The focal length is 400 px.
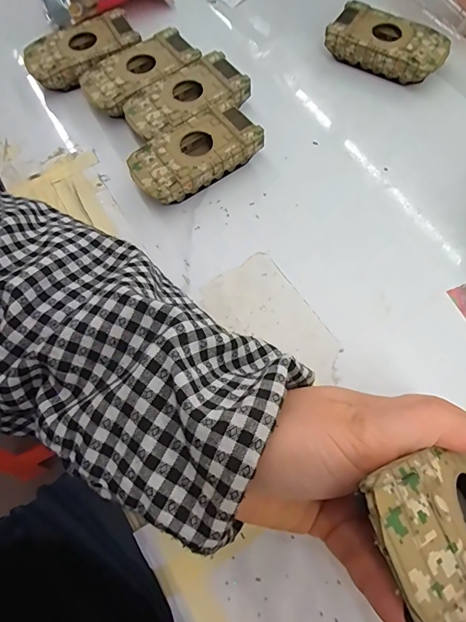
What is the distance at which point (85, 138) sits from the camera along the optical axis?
1.074 feet

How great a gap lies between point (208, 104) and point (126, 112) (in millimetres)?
65

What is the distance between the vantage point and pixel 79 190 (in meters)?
0.31

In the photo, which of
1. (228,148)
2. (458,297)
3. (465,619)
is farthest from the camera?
(228,148)

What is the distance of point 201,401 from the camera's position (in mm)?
154

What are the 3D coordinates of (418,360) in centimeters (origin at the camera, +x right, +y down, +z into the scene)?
(11.7, 3.1, 24.9)

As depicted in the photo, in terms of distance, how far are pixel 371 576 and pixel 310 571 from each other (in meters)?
0.07

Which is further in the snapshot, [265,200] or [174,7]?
[174,7]

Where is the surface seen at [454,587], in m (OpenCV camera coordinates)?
(0.067, 0.083, 0.119)

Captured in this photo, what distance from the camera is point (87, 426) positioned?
0.16m

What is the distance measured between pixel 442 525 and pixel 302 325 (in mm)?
146

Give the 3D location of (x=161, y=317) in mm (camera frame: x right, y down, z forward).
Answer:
(-32, 3, 177)

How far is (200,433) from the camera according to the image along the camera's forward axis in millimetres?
143

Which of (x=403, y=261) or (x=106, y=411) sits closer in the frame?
(x=106, y=411)

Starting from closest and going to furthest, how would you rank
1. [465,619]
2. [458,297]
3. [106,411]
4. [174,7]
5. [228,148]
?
1. [465,619]
2. [106,411]
3. [458,297]
4. [228,148]
5. [174,7]

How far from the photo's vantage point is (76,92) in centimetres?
35.1

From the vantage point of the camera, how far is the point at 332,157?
1.023 ft

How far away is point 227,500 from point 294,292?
0.16 m

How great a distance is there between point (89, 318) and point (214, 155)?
0.548 ft

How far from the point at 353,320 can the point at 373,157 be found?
0.456ft

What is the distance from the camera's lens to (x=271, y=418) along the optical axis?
0.15 m

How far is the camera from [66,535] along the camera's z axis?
0.38 m

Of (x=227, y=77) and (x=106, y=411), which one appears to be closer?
(x=106, y=411)
